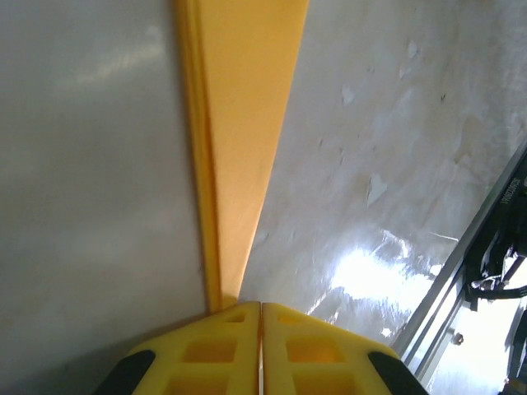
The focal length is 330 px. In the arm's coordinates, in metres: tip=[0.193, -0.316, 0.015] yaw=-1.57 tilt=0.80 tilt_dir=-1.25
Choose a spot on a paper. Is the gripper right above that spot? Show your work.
Paper: at (239, 123)
Going straight down, the gripper lands at: (256, 315)
Offset right in the picture ≈ -0.008 m
Offset up in the picture ≈ 0.055 m
Picture right, in the arm's axes = (cos(yaw), sin(yaw)) = (cos(-1.57), sin(-1.57)) = (0.001, -1.000)
Picture up, in the arm's axes = (-sin(yaw), cos(yaw)) = (1.000, 0.001)
Move = offset right × picture right + offset up × picture up = -0.008 × (0.001, -1.000) + 0.055 × (1.000, 0.001) = (0.055, 0.008) m
New position = tip + move = (0.193, -0.316) + (0.055, 0.008) = (0.248, -0.308) m
Distance to move = √(0.055² + 0.008²) = 0.056 m
Lined up (within 0.02 m)? 0.056 ≥ 0.02, so no
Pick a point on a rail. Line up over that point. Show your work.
Rail: at (461, 271)
Going straight down, the gripper lands at: (256, 315)
Offset right in the picture ≈ 0.214 m
Offset up in the picture ≈ -0.055 m, ignoring height (the point only appears above the landing spot because of the viewpoint)
Picture right, in the arm's axes = (cos(yaw), sin(yaw)) = (cos(-1.57), sin(-1.57)) = (0.001, -1.000)
Picture up, in the arm's axes = (-sin(yaw), cos(yaw)) = (1.000, 0.001)
Move = offset right × picture right + offset up × picture up = 0.214 × (0.001, -1.000) + (-0.055) × (1.000, 0.001) = (-0.055, -0.214) m
New position = tip + move = (0.193, -0.316) + (-0.055, -0.214) = (0.138, -0.530) m
Distance to move = √((-0.055)² + (-0.214)²) = 0.221 m
Lined up already (within 0.02 m)? 0.221 ≥ 0.02, so no
